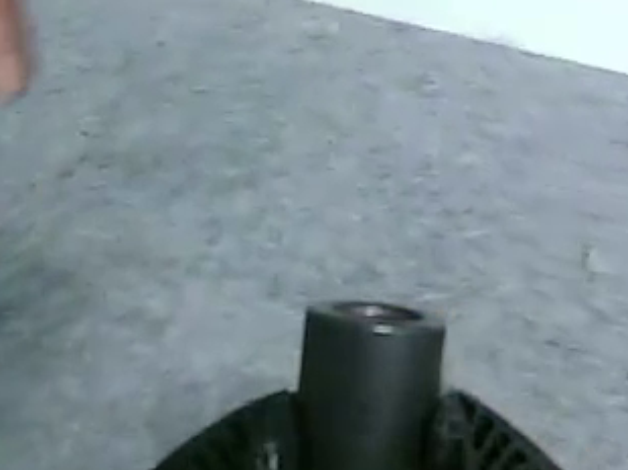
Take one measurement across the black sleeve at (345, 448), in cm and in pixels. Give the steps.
Real size ≈ 1.7 cm
Endpoints: (295, 442), (426, 459)
Apparent size = √((426 − 295)² + (459 − 442)²) = 132 px
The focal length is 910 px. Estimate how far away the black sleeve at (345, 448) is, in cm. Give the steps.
Distance = focal length × real size / apparent size = 910 × 1.7 / 132 = 11.7 cm
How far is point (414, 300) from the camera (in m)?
0.318
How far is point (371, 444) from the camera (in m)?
0.117
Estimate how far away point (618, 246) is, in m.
0.348
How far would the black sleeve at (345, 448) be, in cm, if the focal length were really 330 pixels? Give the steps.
Distance = focal length × real size / apparent size = 330 × 1.7 / 132 = 4.2 cm
